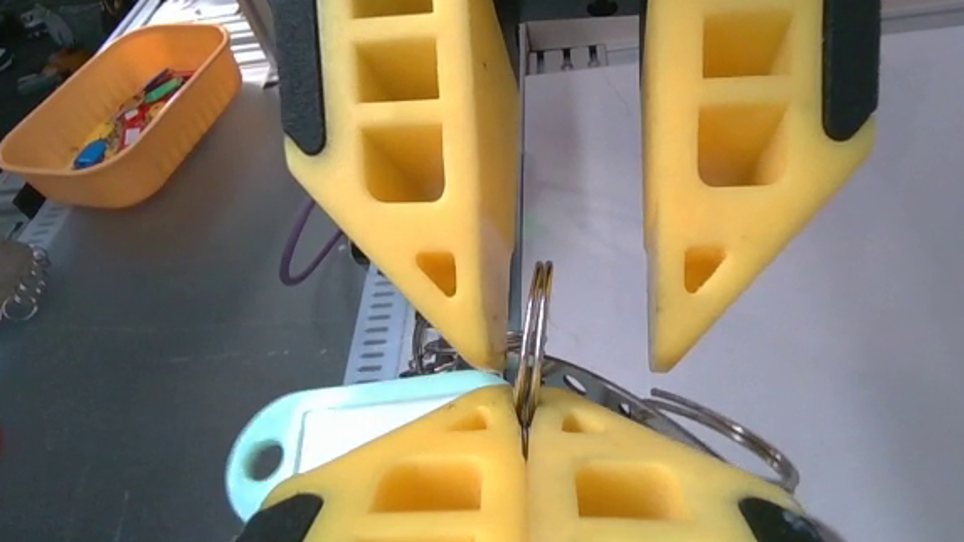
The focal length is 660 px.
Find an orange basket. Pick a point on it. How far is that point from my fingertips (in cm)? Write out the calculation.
Where the fingertips would meet: at (529, 421), depth ≈ 9.4 cm
Orange basket: at (39, 150), depth ≈ 67.7 cm
Ahead = object depth - fingertip depth = 67.7 - 9.4 = 58.3 cm
Right of the fingertips ≈ -49.8 cm
Down from the fingertips ≈ -6.9 cm
Straight-line distance = √(ahead² + right² + down²) = √(58.3² + (-49.8)² + (-6.9)²) = 77.0 cm
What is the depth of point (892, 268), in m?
0.47
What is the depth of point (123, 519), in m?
0.43
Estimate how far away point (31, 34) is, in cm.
282.4
